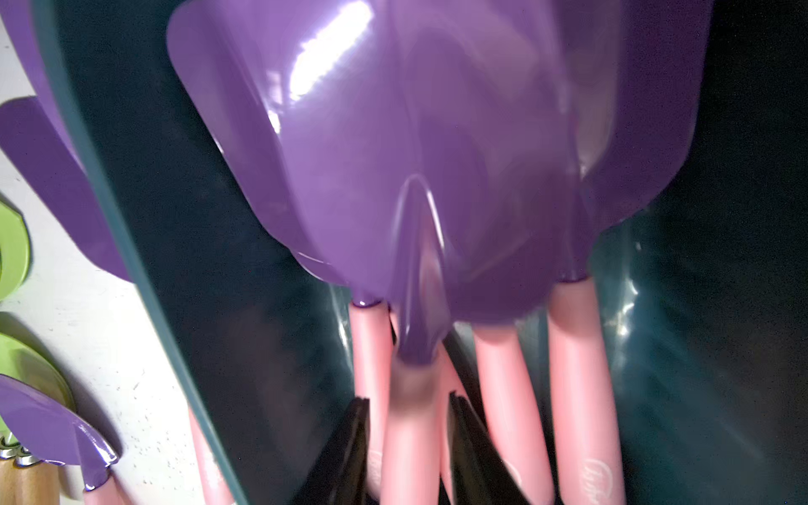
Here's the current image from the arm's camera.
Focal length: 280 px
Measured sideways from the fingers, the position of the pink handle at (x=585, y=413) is 2.5 in to the right.
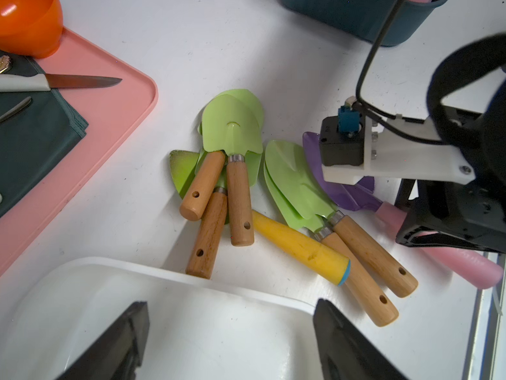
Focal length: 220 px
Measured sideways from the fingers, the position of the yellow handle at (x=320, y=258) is 3.1 in to the right.
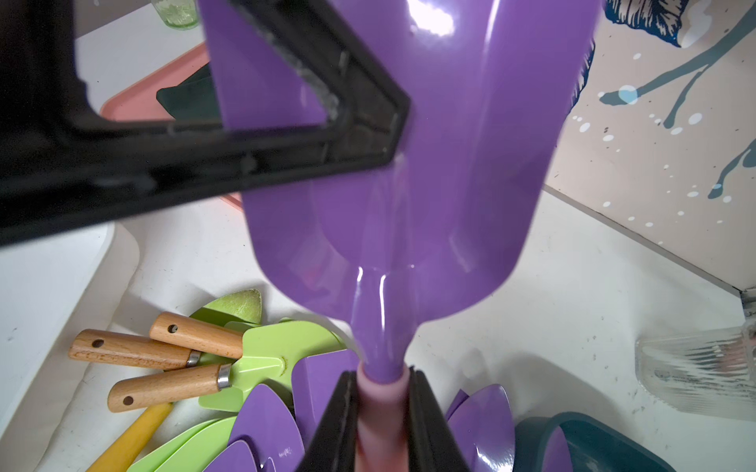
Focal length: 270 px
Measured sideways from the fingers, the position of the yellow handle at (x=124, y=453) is 7.9 in to the left.
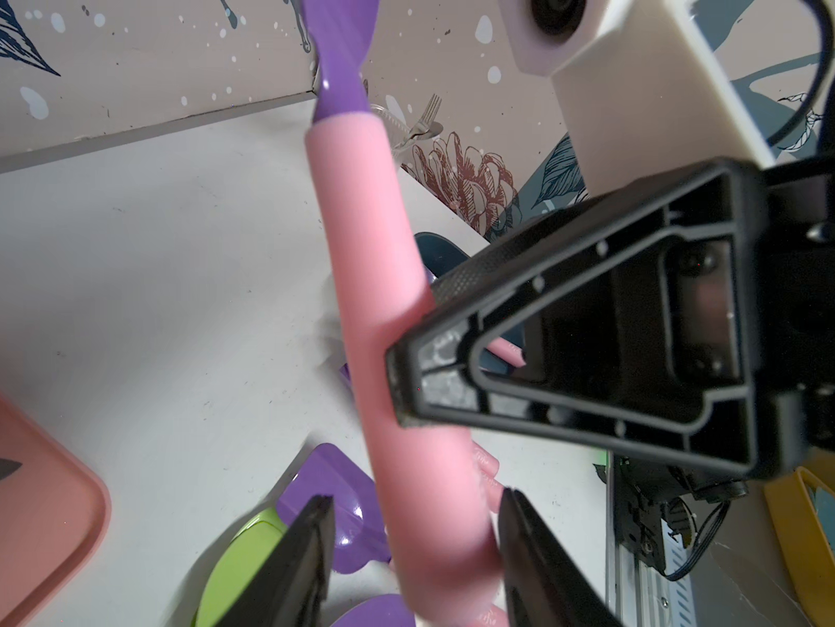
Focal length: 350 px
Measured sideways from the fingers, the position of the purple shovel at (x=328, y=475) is 2.9 in to the left.
